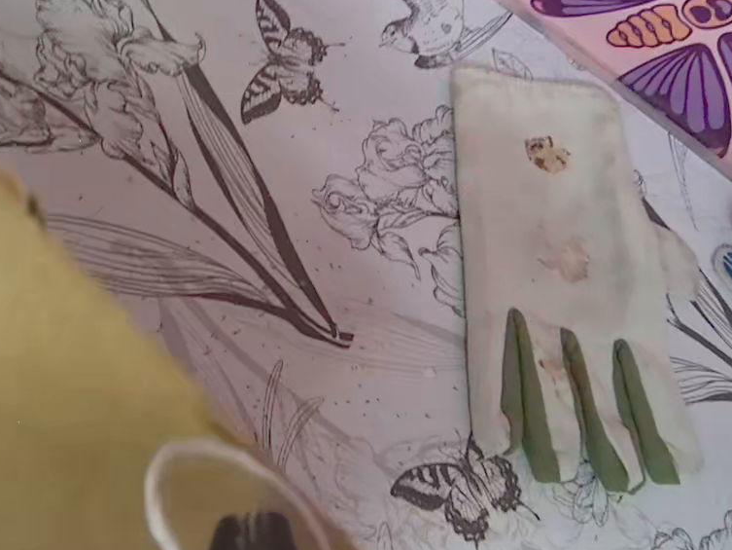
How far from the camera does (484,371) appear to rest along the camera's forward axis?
16.75 inches

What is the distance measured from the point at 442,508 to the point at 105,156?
27.4 cm

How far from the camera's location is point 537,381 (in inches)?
17.15

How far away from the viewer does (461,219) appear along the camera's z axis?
0.452m

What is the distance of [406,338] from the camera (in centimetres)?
42.1

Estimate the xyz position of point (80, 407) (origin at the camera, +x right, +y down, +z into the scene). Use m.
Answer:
(-0.040, 0.017, 0.088)

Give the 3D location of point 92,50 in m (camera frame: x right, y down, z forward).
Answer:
(-0.172, -0.131, 0.375)

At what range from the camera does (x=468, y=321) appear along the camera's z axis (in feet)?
1.424

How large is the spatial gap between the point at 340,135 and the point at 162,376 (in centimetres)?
35.4

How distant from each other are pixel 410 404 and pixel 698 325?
224mm

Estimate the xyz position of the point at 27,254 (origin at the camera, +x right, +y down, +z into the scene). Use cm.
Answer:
(-4.1, -0.2, 7.4)

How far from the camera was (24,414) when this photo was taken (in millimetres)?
84

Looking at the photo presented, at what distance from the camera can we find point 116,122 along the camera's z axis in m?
0.373

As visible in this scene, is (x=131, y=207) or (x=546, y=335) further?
(x=546, y=335)

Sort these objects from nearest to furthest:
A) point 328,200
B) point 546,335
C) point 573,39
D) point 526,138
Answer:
point 328,200 → point 546,335 → point 526,138 → point 573,39

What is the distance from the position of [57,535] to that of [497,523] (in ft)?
1.170

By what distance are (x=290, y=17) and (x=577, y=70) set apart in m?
0.225

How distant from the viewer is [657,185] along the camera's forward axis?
52.3 centimetres

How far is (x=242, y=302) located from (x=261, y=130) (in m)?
0.104

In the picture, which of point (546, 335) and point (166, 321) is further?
point (546, 335)

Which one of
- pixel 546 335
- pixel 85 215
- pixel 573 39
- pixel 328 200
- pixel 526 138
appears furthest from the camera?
pixel 573 39

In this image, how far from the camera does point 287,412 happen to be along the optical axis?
0.383 metres
